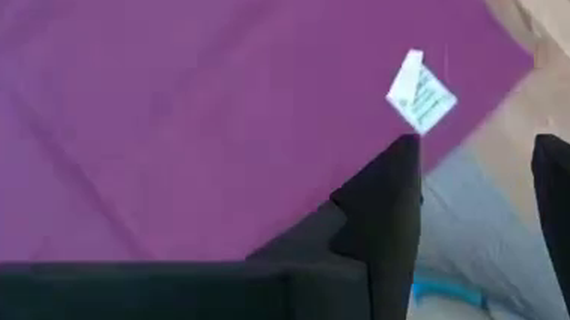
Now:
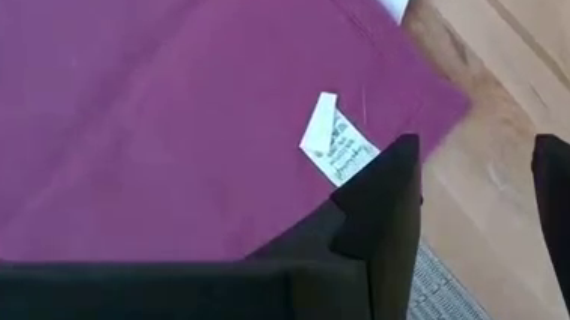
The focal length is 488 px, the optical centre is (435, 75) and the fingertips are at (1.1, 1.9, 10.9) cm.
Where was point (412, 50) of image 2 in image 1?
[488, 15]
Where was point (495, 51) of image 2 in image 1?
[555, 19]
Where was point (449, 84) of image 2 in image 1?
[516, 45]
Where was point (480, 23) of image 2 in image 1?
out of view
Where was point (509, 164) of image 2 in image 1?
[563, 112]
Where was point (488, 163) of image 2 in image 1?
[545, 111]
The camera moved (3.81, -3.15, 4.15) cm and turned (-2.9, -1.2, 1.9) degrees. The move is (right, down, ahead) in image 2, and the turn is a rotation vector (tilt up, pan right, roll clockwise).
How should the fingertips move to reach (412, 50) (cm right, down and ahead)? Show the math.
Match in image 1: (488, 15)
Lens distortion: small
With the camera's turn undone = (488, 15) rotated by (2.9, 1.2, -1.9) degrees = (496, -12)
Parallax in x = 496 - 412 = 84 px
Pixels from centre = 496 - 435 = 61 px
Depth = (focal length × move right - pixels from centre × move ahead) / parallax = (488 × 3.81 - 61 × 4.15) / 84 = (1859.28 - 253.15) / 84 = 1606.13 / 84 = 19.1 cm
Right of the camera = (x - centre x) × depth / focal length = (412 - 435) × 19.1 / 488 = -0.9 cm
Down from the camera = (y - centre y) × depth / focal length = (50 - 75) × 19.1 / 488 = -1.0 cm
Offset = (right, down, depth) - fingertips = (-0.9, -1.0, 19.1) - (1.1, 1.9, 10.9) = (-2.0, -2.9, 8.2) cm
Is that point where the fingertips would close? no
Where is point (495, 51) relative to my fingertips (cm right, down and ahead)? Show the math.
Match in image 1: (555, 19)
Lens distortion: small
With the camera's turn undone = (555, 19) rotated by (2.9, 1.2, -1.9) degrees = (564, -11)
Parallax in x = 564 - 495 = 69 px
Pixels from centre = 564 - 435 = 129 px
Depth = (focal length × move right - pixels from centre × move ahead) / parallax = (488 × 3.81 - 129 × 4.15) / 69 = (1859.28 - 535.35) / 69 = 1323.93 / 69 = 19.2 cm
Right of the camera = (x - centre x) × depth / focal length = (495 - 435) × 19.2 / 488 = 2.4 cm
Down from the camera = (y - centre y) × depth / focal length = (51 - 75) × 19.2 / 488 = -0.9 cm
Offset = (right, down, depth) - fingertips = (2.4, -0.9, 19.2) - (1.1, 1.9, 10.9) = (1.3, -2.8, 8.3) cm
Is that point where the fingertips would close? no
